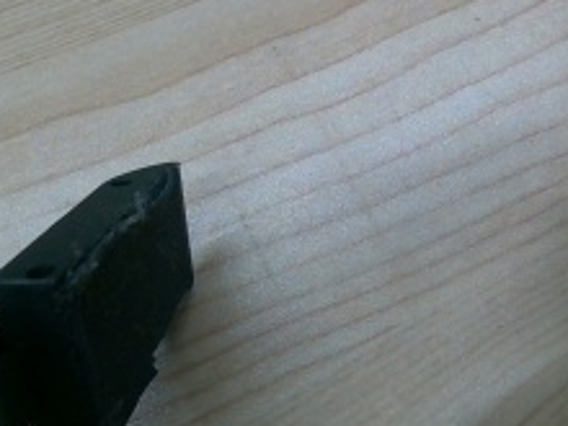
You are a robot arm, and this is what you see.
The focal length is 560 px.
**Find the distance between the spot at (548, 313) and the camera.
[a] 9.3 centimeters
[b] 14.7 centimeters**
a

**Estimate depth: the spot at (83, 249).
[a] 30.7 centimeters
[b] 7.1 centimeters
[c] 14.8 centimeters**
b

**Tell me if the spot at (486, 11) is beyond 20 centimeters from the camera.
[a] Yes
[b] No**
b

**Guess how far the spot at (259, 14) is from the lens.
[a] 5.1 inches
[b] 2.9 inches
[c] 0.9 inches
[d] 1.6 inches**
a

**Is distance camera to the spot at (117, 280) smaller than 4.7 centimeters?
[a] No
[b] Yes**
a

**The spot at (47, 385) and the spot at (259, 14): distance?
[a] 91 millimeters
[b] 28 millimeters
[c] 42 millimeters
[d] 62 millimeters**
a

